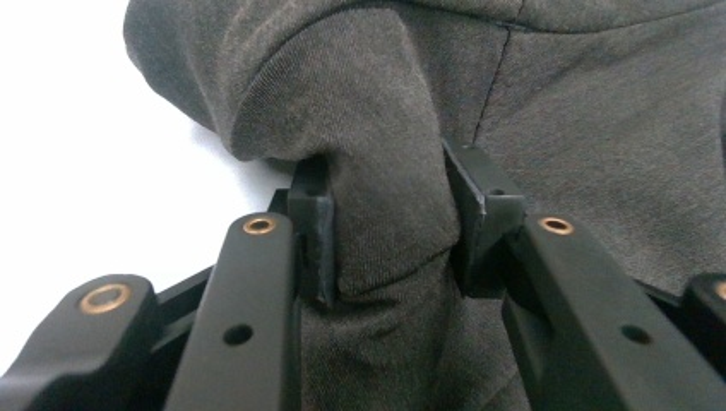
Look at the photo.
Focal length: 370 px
Could you check which is nearer to the camera, pixel 499,96 or pixel 404,60? -> pixel 404,60
Camera distance of pixel 309,24? Round it. -> 8 centimetres
I want to know how far pixel 399,65 is from pixel 492,339. Round it. -> 8 centimetres
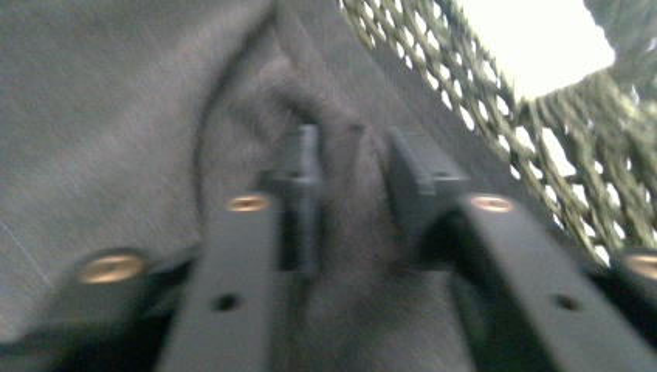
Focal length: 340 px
Camera distance of pixel 143,299? Round it. -> 6 centimetres
I want to know how far pixel 124,109 is from pixel 608,214. Round it. -> 17 centimetres
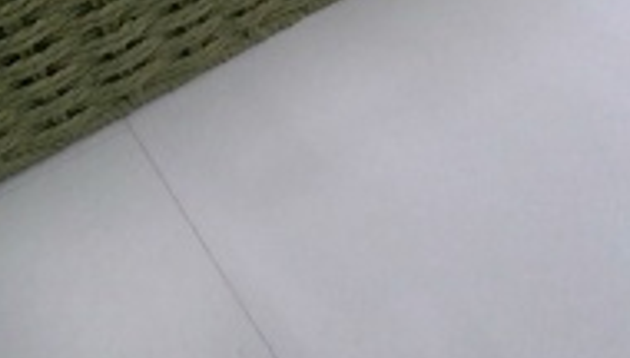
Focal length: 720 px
Camera distance of pixel 144,346? Round it. -> 22 centimetres
I want to know how far pixel 595,333 is from pixel 429,193. Round it. -> 6 centimetres
